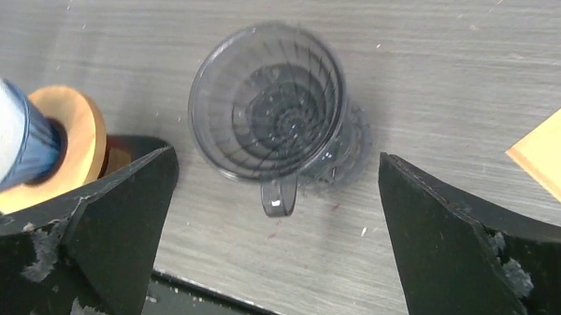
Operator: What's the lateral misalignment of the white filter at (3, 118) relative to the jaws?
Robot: I'd say 17.9 cm to the left.
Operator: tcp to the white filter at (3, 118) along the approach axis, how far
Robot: Approx. 6.8 cm.
